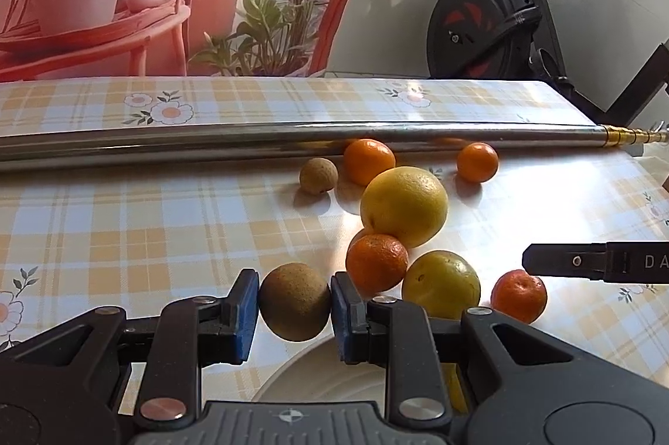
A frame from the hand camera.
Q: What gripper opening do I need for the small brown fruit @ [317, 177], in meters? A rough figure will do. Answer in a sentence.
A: A gripper closing on the small brown fruit @ [317, 177] needs an opening of about 0.03 meters.
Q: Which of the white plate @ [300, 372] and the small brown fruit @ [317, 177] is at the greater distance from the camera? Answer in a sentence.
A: In terms of distance to the camera, between the white plate @ [300, 372] and the small brown fruit @ [317, 177] the larger belongs to the small brown fruit.
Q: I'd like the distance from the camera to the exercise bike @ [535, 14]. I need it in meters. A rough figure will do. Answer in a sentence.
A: The exercise bike @ [535, 14] sits 1.02 meters from the camera.
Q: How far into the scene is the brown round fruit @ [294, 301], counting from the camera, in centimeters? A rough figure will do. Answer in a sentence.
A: Relative to the camera, the brown round fruit @ [294, 301] sits at a depth of 13 centimeters.
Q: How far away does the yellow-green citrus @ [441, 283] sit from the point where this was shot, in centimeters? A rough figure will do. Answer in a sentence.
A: From the lens, the yellow-green citrus @ [441, 283] is about 23 centimeters away.
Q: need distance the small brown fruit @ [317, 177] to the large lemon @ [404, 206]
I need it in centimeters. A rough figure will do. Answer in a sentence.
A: The Euclidean distance from the small brown fruit @ [317, 177] to the large lemon @ [404, 206] measures 7 centimeters.
